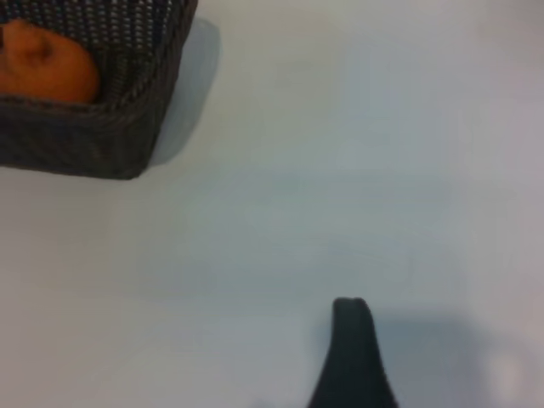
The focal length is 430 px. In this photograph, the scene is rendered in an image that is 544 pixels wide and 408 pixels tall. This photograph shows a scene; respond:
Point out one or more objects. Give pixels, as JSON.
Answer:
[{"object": "orange", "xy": [47, 69]}]

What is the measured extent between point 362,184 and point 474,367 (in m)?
0.162

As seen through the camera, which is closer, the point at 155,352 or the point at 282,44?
the point at 155,352

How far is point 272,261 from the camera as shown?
1.136 feet

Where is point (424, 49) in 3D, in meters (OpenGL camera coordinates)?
(0.162, 0.157, -0.475)

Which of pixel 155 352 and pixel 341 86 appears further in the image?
pixel 341 86

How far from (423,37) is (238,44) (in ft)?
0.673

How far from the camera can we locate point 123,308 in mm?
324

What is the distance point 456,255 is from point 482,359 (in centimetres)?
7.9

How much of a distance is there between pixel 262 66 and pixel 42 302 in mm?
293

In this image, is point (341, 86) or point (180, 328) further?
point (341, 86)

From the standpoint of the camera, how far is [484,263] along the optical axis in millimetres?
352

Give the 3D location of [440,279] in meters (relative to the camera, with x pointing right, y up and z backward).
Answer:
(0.130, -0.067, -0.345)

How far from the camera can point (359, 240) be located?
357 mm

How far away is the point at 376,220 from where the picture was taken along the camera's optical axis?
0.365 m

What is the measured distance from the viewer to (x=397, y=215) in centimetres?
36.7

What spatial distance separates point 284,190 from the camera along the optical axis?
37.5 centimetres

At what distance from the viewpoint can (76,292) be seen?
1.080 ft
